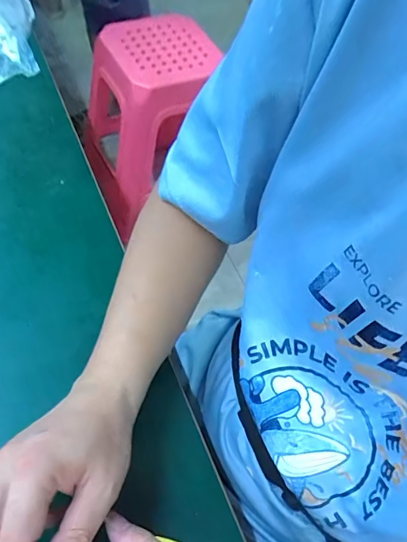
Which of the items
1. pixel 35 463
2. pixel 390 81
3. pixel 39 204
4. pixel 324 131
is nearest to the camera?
pixel 35 463

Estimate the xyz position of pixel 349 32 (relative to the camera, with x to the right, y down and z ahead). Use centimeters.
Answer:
(6.3, -10.3, 23.9)

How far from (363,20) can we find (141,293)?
208 mm

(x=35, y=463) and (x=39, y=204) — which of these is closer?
(x=35, y=463)

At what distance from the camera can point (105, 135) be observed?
153.4 cm

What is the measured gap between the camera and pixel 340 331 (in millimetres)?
276

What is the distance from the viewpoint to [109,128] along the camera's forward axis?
5.019 feet

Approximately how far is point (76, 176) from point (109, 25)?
0.819 m

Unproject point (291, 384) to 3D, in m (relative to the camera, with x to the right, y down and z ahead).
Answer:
(0.065, 0.091, 0.319)

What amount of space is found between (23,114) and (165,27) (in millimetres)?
778

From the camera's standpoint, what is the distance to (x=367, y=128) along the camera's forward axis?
241 millimetres

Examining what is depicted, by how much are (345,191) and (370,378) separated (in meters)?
0.116

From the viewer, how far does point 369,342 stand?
0.259 metres

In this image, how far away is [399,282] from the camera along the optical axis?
0.238 metres

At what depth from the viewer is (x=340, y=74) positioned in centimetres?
24.6

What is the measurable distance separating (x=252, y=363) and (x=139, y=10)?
4.242ft

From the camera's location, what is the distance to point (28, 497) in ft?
0.639

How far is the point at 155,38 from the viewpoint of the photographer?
1194mm

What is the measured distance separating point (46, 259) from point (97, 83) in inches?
40.54

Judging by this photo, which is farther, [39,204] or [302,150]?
[39,204]

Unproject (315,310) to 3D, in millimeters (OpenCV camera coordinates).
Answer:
(71, 31, 290)

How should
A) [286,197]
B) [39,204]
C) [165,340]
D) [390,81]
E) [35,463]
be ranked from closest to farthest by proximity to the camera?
1. [35,463]
2. [390,81]
3. [286,197]
4. [165,340]
5. [39,204]

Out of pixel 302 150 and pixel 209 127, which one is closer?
pixel 302 150
